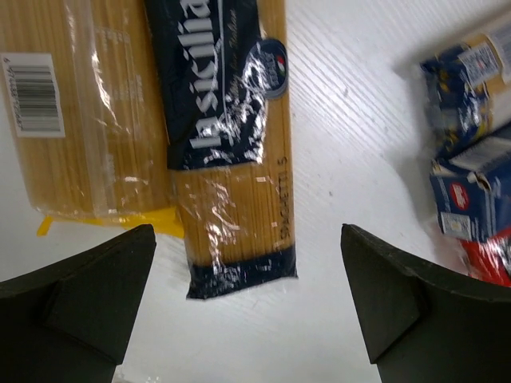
Annotating this image, I draw a line starting at the red logo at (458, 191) and ending at the gripper. Does it head right or left?
=> Left.
Panning which way, left or right, would bring the red logo through the centre of the view before it exits?
=> Right.
